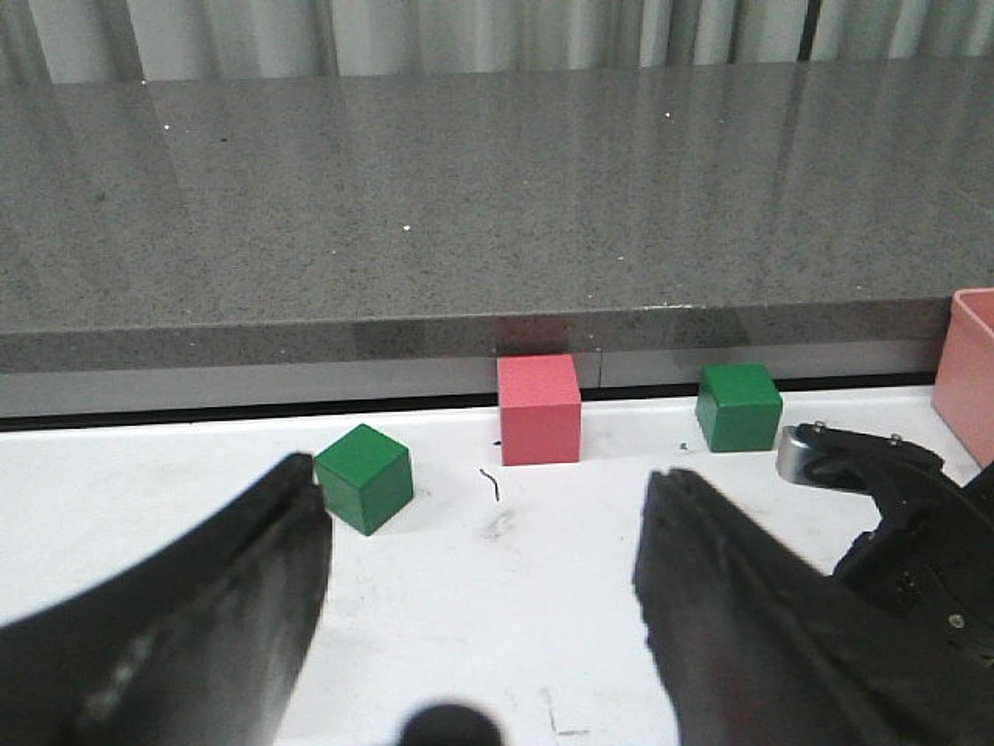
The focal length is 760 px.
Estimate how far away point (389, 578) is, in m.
0.501
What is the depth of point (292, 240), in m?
0.689
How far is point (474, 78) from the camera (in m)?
1.076
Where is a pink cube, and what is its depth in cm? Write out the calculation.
Pixel: (536, 384)
Endpoints: (537, 357), (542, 462)
Span in pixels = sqrt((542 - 537)^2 + (462 - 357)^2) = 105 px
True span ≈ 8.0 cm
Depth = focal length * true span / span in pixels = 760 * 8.0 / 105 = 57.9 cm
